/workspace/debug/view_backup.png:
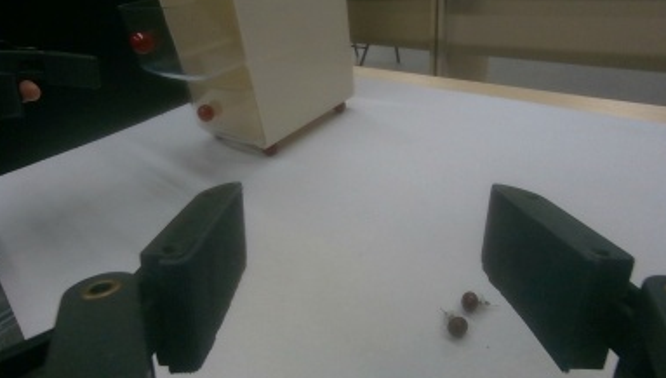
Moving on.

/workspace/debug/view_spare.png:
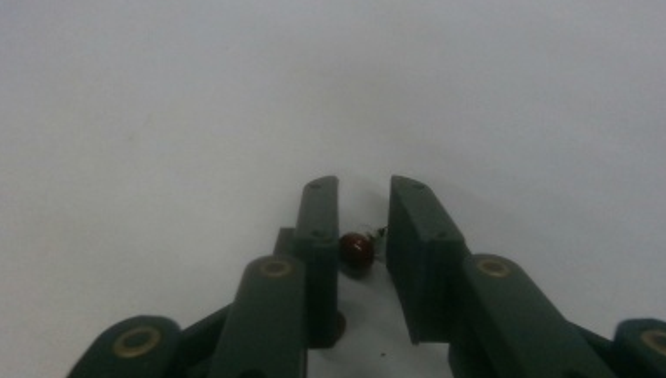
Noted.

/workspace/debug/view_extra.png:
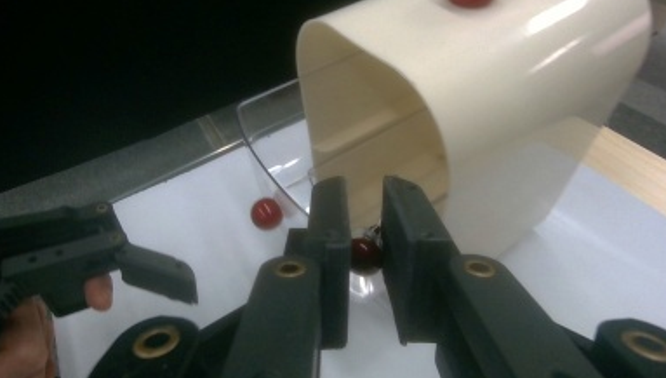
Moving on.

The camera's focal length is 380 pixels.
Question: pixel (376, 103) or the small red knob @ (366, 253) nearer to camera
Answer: The small red knob @ (366, 253)

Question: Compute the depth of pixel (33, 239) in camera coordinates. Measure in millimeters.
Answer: 174 mm

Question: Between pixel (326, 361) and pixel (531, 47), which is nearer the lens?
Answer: Pixel (531, 47)

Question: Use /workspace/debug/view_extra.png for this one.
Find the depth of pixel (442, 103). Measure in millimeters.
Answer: 147 mm

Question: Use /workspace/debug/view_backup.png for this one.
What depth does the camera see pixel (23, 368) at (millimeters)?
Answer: 61 mm

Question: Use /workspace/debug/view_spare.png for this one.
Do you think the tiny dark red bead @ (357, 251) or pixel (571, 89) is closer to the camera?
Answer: The tiny dark red bead @ (357, 251)

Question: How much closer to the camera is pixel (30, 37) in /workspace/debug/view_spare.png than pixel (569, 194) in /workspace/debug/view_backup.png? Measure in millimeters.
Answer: 168 mm

